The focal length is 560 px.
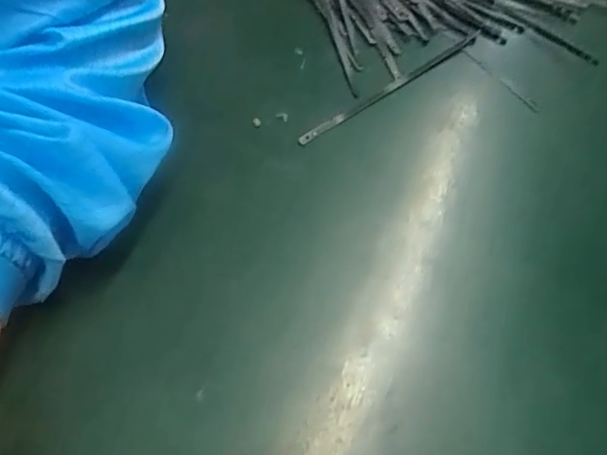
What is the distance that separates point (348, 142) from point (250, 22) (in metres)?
0.102

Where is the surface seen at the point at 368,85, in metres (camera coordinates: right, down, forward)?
(0.036, -0.079, 0.312)

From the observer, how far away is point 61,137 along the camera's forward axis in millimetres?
205

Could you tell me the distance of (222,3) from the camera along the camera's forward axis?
0.344m

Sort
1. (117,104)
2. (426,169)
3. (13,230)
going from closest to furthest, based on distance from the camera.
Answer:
(13,230) → (117,104) → (426,169)

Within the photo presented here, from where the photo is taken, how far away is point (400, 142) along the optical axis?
1.057 feet

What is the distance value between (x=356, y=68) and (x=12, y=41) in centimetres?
18.1

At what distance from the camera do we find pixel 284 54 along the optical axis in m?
0.321

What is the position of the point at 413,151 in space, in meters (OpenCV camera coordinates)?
(0.064, -0.045, 0.330)

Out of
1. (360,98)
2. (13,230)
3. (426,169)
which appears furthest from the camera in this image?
(426,169)

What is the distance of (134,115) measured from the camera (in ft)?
0.753

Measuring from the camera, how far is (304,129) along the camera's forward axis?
0.294 metres

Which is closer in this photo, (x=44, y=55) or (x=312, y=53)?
(x=44, y=55)

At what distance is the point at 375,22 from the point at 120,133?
18.0cm

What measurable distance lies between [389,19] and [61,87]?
0.199 meters

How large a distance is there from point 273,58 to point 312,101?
0.040m

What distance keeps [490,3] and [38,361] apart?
1.053ft

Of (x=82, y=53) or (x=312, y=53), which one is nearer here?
(x=82, y=53)

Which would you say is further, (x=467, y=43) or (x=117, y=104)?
(x=467, y=43)

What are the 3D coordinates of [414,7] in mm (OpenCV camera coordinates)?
(66, -131, 334)

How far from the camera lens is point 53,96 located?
213 mm

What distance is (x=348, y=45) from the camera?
0.331 metres

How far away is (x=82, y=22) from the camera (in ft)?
0.750
